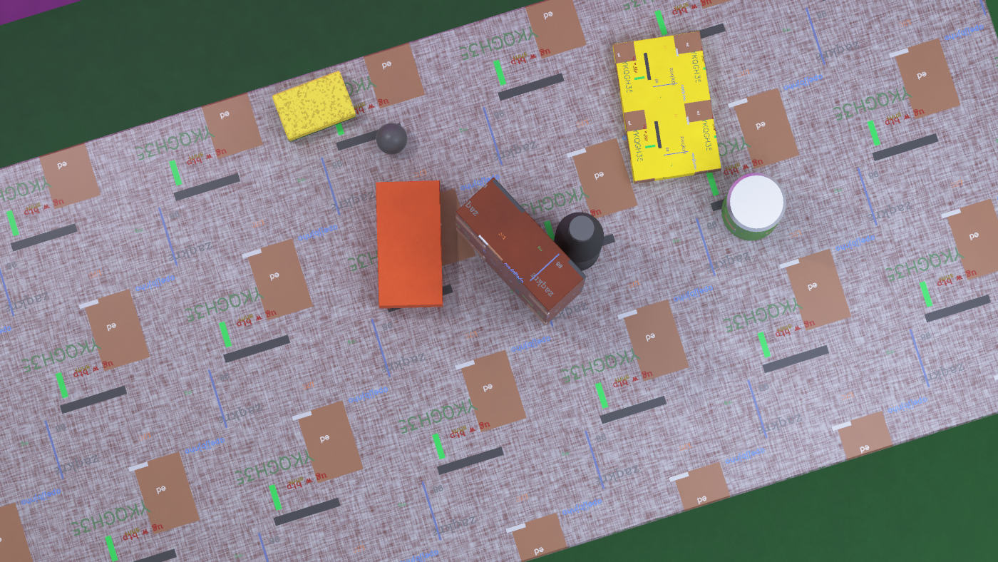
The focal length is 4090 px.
Guess how far pixel (251,200) is from the lens.
Answer:
5.17 meters
The can located at (753,206) is how far from the camera?
Answer:
5.06 meters
Tell me how far into the scene pixel (390,507) sits, measured from the camera.
Answer:
5.13 meters
Looking at this photo, what's the depth of the ball located at (391,138)?
Answer:
5.14 meters
camera to pixel (364,443) distance pls
Answer:
5.14 meters
